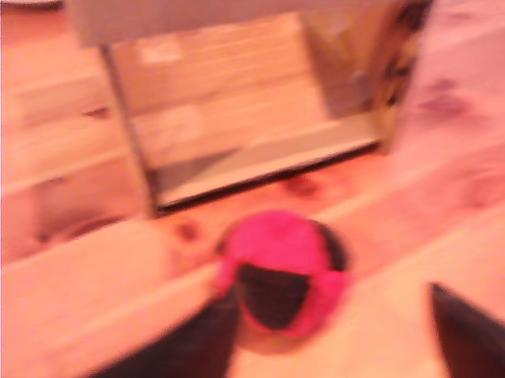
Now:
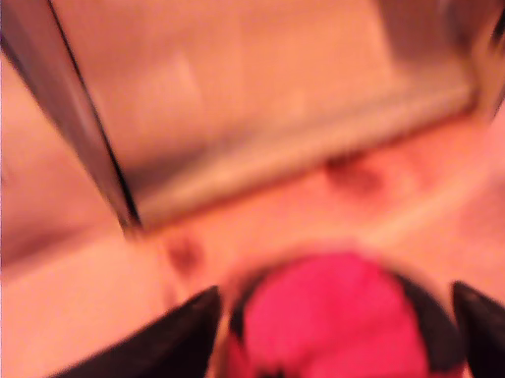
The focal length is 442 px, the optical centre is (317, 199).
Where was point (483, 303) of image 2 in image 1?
on the gripper
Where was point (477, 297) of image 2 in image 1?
on the gripper
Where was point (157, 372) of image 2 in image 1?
on the gripper
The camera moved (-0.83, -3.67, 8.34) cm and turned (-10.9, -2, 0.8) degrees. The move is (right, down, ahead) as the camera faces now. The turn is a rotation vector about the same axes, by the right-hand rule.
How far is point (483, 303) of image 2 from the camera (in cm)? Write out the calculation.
In image 1: it moves with the camera, so can't triangulate
Estimated depth ≈ 11.1 cm
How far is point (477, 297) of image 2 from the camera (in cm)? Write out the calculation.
In image 1: it moves with the camera, so can't triangulate
Estimated depth ≈ 11.4 cm
